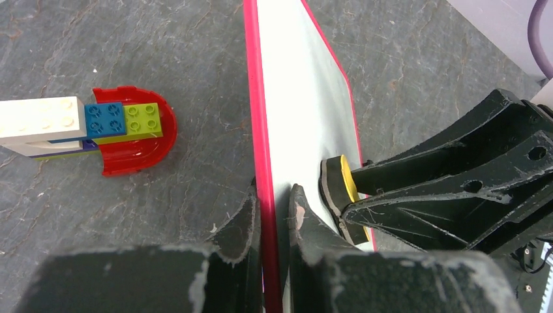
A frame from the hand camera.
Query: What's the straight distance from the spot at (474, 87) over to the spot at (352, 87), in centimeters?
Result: 26.0 centimeters
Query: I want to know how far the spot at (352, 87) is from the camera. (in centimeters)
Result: 43.1 centimeters
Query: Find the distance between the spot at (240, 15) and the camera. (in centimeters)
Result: 40.4 centimeters
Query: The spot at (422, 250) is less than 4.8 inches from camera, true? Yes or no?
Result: No
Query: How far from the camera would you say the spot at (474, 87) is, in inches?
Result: 20.2 inches
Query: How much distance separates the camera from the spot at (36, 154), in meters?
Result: 0.275 meters
